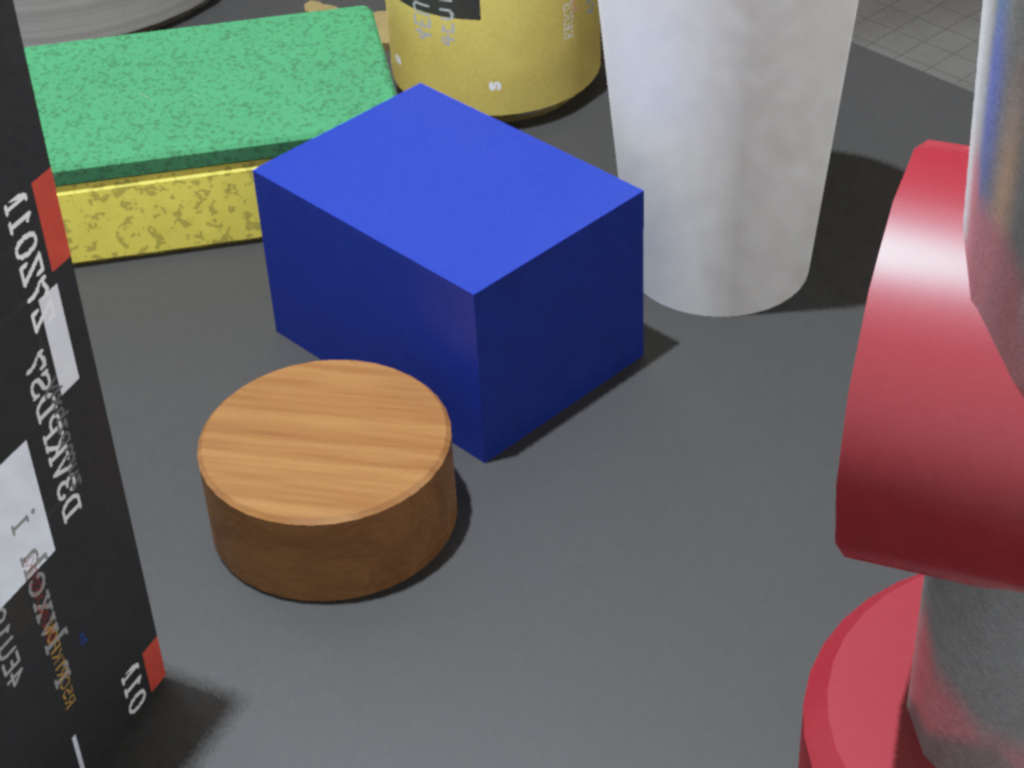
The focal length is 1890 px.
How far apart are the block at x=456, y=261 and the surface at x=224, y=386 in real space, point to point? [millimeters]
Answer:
80 millimetres
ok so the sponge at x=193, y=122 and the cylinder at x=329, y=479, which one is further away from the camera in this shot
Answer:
the sponge
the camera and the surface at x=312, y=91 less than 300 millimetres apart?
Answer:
no
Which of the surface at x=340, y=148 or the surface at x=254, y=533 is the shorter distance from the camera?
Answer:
the surface at x=254, y=533
